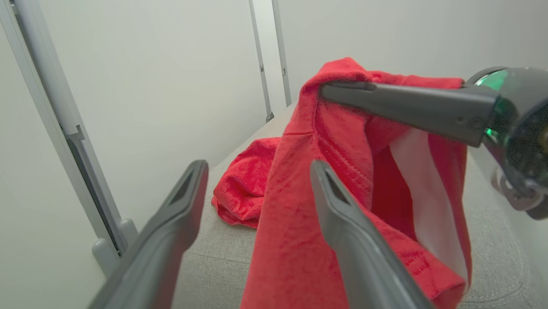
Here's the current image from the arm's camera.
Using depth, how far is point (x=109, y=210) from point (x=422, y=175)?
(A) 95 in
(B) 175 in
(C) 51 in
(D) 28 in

D

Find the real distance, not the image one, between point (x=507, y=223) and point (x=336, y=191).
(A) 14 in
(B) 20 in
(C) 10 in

A

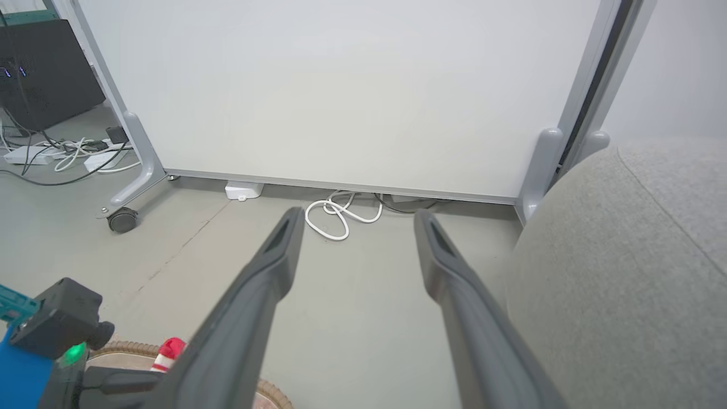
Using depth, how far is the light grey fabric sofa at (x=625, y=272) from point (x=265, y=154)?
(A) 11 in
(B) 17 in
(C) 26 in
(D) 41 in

C

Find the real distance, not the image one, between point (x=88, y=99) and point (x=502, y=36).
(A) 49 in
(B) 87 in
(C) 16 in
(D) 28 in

B

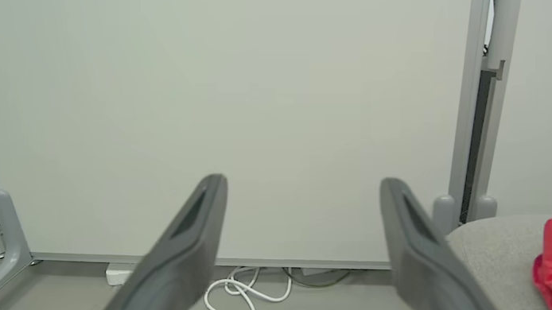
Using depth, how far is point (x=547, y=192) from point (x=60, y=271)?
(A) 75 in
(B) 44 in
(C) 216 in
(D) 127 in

B

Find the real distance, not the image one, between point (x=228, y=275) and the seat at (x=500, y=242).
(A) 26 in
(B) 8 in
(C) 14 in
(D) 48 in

A

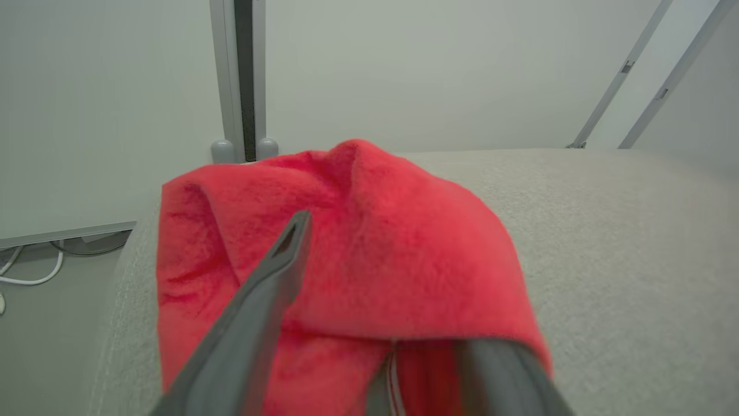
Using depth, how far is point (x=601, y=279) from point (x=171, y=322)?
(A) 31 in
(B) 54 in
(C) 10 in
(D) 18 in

C

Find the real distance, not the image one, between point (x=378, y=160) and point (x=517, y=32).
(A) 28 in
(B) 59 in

A

